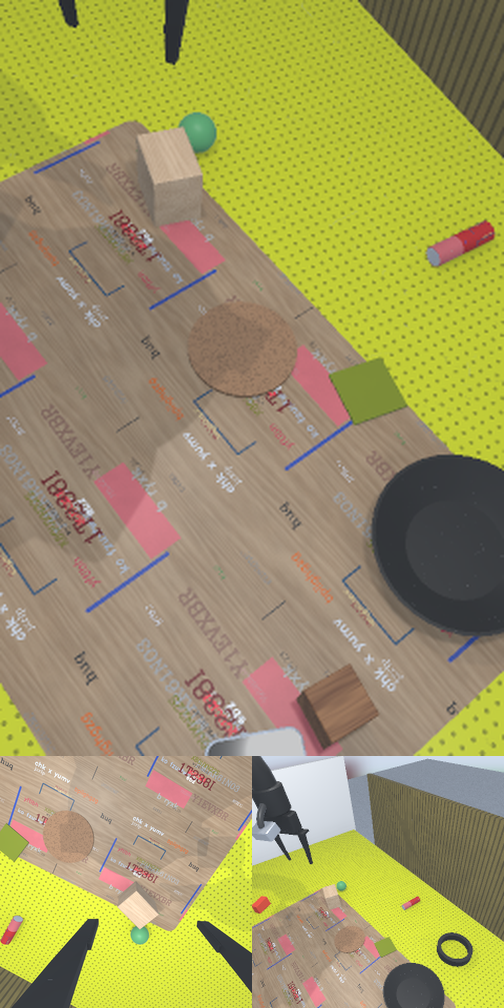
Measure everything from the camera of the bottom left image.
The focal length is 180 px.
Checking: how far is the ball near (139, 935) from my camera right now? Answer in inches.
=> 14.7 in
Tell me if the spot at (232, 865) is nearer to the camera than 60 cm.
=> yes
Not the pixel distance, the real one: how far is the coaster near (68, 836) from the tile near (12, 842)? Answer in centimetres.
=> 11.4 cm
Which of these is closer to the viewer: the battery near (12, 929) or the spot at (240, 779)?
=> the spot at (240, 779)
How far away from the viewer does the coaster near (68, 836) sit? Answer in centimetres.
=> 35.3 cm
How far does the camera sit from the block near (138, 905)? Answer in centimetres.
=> 32.6 cm
